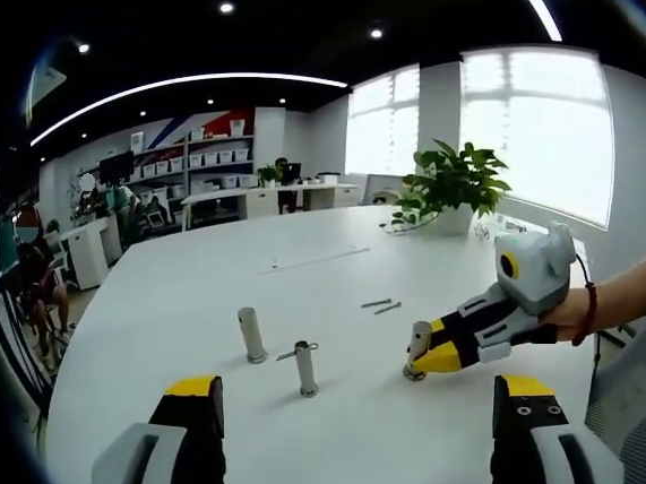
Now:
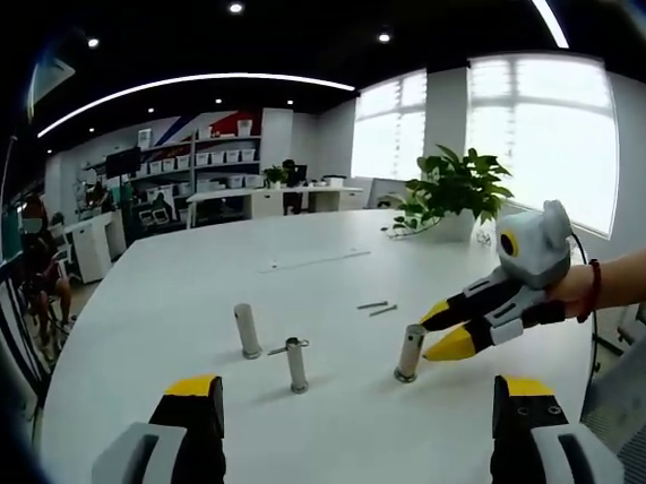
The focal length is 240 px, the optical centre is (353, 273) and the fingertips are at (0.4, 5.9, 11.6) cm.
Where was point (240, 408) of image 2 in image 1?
[246, 413]
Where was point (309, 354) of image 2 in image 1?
[317, 356]
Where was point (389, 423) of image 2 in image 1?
[400, 423]
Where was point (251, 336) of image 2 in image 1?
[256, 340]
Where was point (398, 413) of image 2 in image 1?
[406, 413]
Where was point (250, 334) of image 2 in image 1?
[255, 338]
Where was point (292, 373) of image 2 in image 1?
[301, 377]
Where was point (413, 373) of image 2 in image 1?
[422, 371]
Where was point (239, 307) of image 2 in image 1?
[243, 311]
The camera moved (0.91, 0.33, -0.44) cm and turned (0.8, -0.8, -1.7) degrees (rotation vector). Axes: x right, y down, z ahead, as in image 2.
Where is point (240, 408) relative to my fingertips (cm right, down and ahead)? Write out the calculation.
Match in image 1: (246, 413)
Lens distortion: too large to triangulate
Estimated depth: about 18.5 cm
Right of the camera: about -10.9 cm
Down from the camera: about 13.0 cm
From the fingertips = (right, down, depth) - fingertips = (-10.9, 13.0, 18.5) - (0.4, 5.9, 11.6) = (-11.3, 7.1, 6.9) cm
Is that point where the fingertips would close? no
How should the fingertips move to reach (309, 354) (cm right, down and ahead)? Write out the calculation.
Match in image 1: (317, 356)
Lens distortion: small
Corrected for the turn = (317, 356) rotated by (-0.8, 0.8, 1.7) degrees = (318, 359)
Parallax in x = 318 - 309 = 9 px, too small to triangulate
Estimated depth: about 27.0 cm
Right of the camera: about -5.2 cm
Down from the camera: about 9.6 cm
From the fingertips = (right, down, depth) - fingertips = (-5.2, 9.6, 27.0) - (0.4, 5.9, 11.6) = (-5.6, 3.7, 15.4) cm
Is that point where the fingertips would close? no
